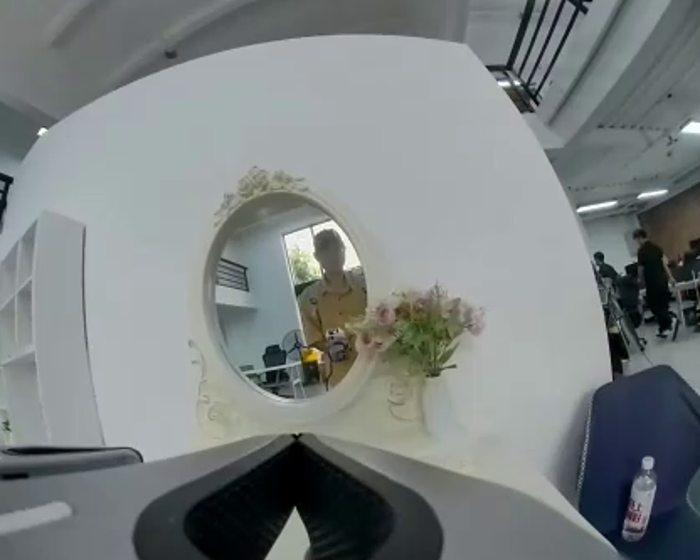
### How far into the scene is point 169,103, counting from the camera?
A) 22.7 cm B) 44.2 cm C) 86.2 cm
C

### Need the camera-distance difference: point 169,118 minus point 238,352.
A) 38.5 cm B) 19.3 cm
B

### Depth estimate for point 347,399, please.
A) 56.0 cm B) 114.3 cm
A

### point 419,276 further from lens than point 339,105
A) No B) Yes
A

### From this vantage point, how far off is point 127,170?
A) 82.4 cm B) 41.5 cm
A

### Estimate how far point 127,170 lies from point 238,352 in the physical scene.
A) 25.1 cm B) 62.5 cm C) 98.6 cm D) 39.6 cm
C

